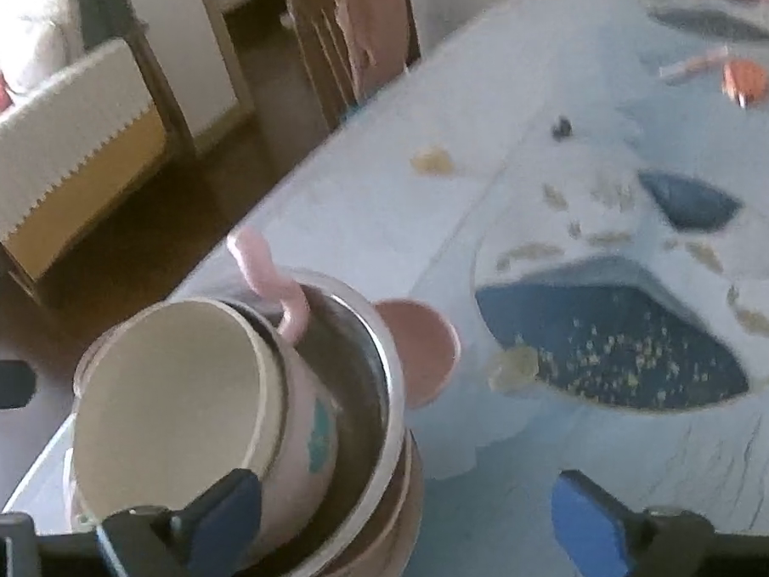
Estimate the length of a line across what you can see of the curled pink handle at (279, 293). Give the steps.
Real size ≈ 6.0 cm
Edges: (237, 231), (304, 331)
Size in pixels = √((304 − 237)² + (331 − 231)²) = 120 px
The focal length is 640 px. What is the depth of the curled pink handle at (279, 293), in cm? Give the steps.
Depth = focal length × real size / size in pixels = 640 × 6.0 / 120 = 32.0 cm
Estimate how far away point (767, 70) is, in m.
0.61
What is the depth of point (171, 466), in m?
0.26
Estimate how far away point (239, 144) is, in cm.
228.8
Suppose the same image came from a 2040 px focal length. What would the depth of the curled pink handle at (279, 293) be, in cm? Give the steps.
Depth = focal length × real size / size in pixels = 2040 × 6.0 / 120 = 102.0 cm
